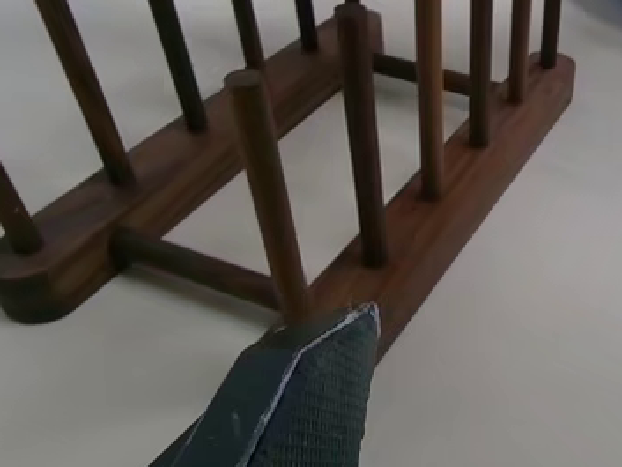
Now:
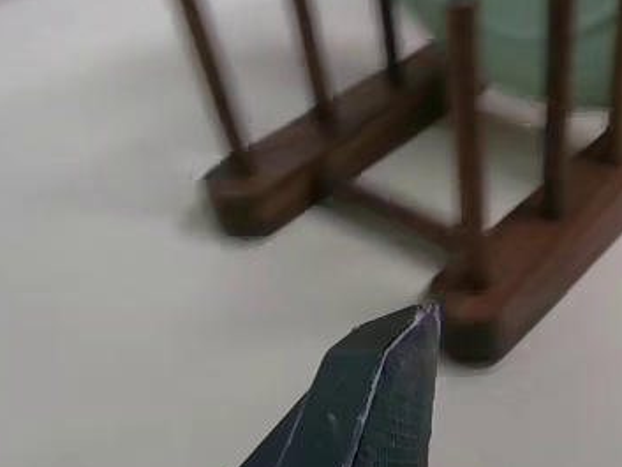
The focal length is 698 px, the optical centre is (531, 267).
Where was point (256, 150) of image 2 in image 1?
[42, 220]
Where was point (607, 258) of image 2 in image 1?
[437, 292]
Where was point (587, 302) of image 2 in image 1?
[422, 340]
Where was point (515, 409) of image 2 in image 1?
hidden
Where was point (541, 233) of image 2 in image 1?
[367, 278]
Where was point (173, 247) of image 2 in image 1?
out of view
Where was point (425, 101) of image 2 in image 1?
[233, 146]
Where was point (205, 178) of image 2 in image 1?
out of view
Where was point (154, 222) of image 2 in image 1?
out of view
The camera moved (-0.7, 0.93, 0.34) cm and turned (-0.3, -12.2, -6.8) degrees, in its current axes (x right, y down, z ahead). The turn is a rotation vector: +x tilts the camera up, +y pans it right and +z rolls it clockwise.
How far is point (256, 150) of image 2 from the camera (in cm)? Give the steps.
Match in image 1: (42, 220)
Lens distortion: too large to triangulate
Estimated depth ≈ 23.8 cm
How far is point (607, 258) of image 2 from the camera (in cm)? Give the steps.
Match in image 1: (437, 292)
Lens distortion: small
With the camera's turn undone = (437, 292) rotated by (0.3, 12.2, 6.8) degrees = (584, 286)
Shift in y = 286 - 258 = 28 px
Pixels from centre = 286 - 267 = 19 px
Depth = (focal length * move down - pixels from centre * move ahead) / shift = (698 * 0.93 - 19 * 0.34) / 28 = (649.14 - 6.46) / 28 = 642.68 / 28 = 23.0 cm
